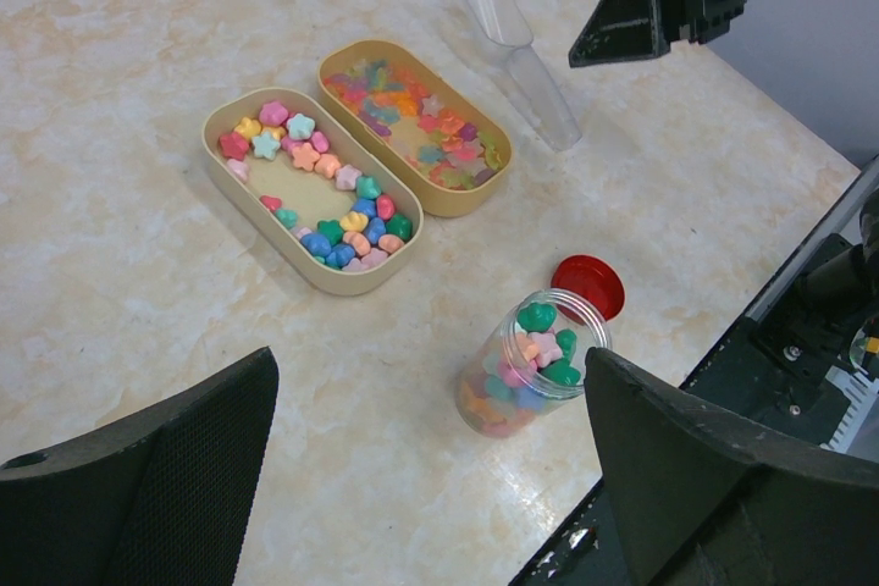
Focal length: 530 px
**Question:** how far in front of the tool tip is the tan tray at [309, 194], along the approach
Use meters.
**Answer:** 0.268 m

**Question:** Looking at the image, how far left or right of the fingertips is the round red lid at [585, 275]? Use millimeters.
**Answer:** right 136 mm

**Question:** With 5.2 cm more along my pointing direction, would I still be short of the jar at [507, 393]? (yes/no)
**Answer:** yes

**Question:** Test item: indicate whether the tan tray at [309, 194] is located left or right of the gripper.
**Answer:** left

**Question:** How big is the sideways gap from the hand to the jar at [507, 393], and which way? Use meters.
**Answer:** right 0.047 m

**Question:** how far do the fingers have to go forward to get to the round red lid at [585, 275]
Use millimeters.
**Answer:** 231 mm

